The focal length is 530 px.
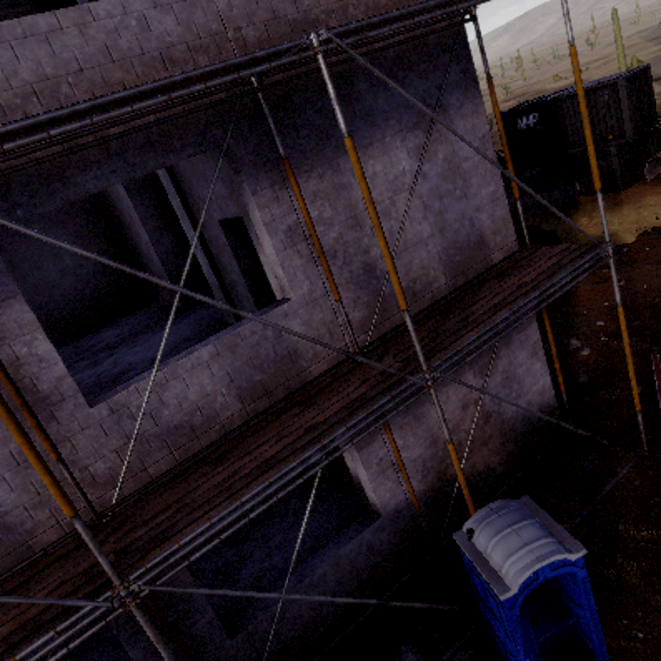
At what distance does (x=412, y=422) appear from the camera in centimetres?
889

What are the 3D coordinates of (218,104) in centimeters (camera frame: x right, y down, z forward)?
(-132, -271, 638)

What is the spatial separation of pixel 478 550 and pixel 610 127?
22.2 meters

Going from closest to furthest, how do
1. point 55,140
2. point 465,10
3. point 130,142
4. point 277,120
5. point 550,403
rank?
1. point 55,140
2. point 130,142
3. point 277,120
4. point 465,10
5. point 550,403

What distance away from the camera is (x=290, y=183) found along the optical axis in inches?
285

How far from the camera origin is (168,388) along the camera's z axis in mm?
6729

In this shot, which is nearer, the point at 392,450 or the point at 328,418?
the point at 328,418

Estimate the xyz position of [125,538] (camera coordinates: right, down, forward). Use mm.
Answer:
(-2183, 2227, 5730)

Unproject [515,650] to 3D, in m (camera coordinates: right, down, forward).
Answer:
(2.24, 3.86, 6.40)

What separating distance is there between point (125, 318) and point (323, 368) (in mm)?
10289

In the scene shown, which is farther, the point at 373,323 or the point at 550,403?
the point at 550,403

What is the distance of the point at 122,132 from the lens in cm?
588

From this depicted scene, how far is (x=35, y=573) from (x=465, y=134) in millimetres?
8473

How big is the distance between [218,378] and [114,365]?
571 centimetres

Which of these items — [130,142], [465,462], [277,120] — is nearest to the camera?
[130,142]

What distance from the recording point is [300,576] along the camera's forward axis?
27.1ft

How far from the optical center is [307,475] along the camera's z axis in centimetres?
587

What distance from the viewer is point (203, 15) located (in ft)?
21.0

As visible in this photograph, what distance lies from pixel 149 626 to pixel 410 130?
7.27 metres

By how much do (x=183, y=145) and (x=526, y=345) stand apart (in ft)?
23.4

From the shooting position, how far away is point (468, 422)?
378 inches

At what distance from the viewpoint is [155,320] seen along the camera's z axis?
1441 cm

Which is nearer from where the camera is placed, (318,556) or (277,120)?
(277,120)
